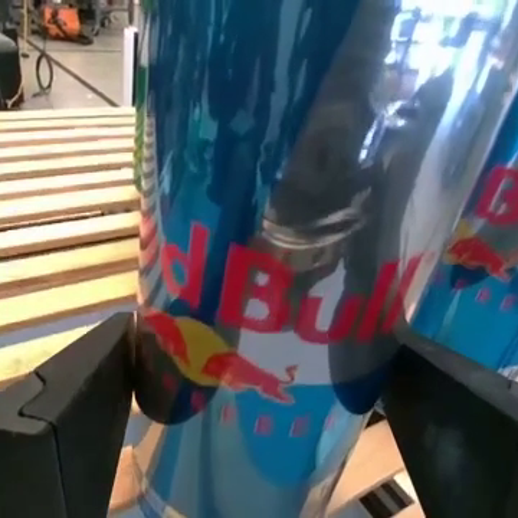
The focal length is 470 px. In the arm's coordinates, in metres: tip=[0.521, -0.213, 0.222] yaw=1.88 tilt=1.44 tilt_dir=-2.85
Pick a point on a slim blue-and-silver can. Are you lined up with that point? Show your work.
Slim blue-and-silver can: pixel (249, 230)
Going straight down, the gripper lands at: (238, 471)
Error right in the picture ≈ -0.009 m, ignoring height (the point only appears right of the landing spot because of the viewpoint)
Error up in the picture ≈ -0.025 m, ignoring height (the point only appears above the landing spot because of the viewpoint)
Picture right, in the arm's axes = (cos(yaw), sin(yaw)) = (cos(1.88), sin(1.88)) = (-0.304, 0.953)
Picture up, in the arm's axes = (-sin(yaw), cos(yaw)) = (-0.953, -0.304)
Move = error right × picture right + error up × picture up = -0.009 × (-0.304, 0.953) + (-0.025) × (-0.953, -0.304) = (0.027, -0.001) m
Target = tip + move = (0.521, -0.213) + (0.027, -0.001) = (0.548, -0.214) m
Distance to move = √(0.027² + (-0.001)²) = 0.027 m
Lined up (within 0.02 m)? 0.027 ≥ 0.02, so no
